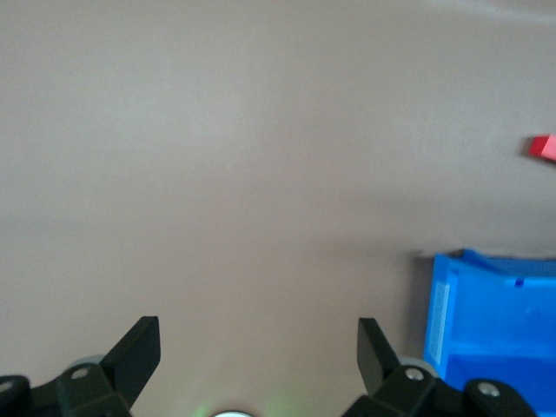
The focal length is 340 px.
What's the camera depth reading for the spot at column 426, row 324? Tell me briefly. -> About 0.649 m from the camera.
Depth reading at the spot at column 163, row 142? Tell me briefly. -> 0.605 m.
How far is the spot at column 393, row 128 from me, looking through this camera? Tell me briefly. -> I'd say 0.588 m.
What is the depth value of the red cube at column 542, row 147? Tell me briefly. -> It's about 0.561 m away.
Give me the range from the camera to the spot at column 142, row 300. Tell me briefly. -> Depth: 0.658 m.
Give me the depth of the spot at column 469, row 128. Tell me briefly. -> I'd estimate 0.583 m.
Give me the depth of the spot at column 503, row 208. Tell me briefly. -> Around 0.604 m.
